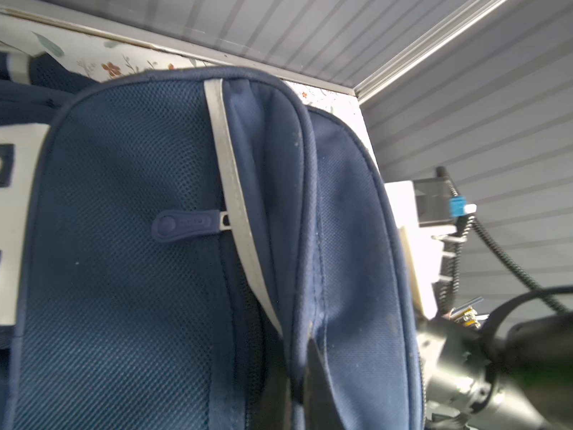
Operator: Is the spot at 259,29 nearer the camera than the spot at 210,75, or is it the reverse? Reply in plain English.
Robot: Of the spot at 259,29 and the spot at 210,75, the camera is closer to the spot at 210,75.
Operator: Depth of the spot at 310,30 from the viewer, in metres? Roughly is fine. Reply in plain English.
Robot: In camera coordinates, the spot at 310,30 has a depth of 0.47 m.
Operator: what is distance of the spot at 351,301 to the camera
Give it in metres. Roughly is fine. Reply in plain English.
Robot: The estimated depth of the spot at 351,301 from the camera is 0.10 m.
Operator: Is it the spot at 508,191 or the spot at 147,201 that's closer to the camera? Reply in plain English.
Robot: Between the spot at 508,191 and the spot at 147,201, the one closer to the camera is the spot at 147,201.
Operator: Would the spot at 526,245 be more than 0.24 m from the camera in this shot? (yes/no)
Robot: yes
Operator: Please compute the straight-line distance between the spot at 259,29 and the spot at 147,201. Give it in metres. Roughly is fine. Reply in plain English.
Robot: The direct distance between the spot at 259,29 and the spot at 147,201 works out to 0.45 m.
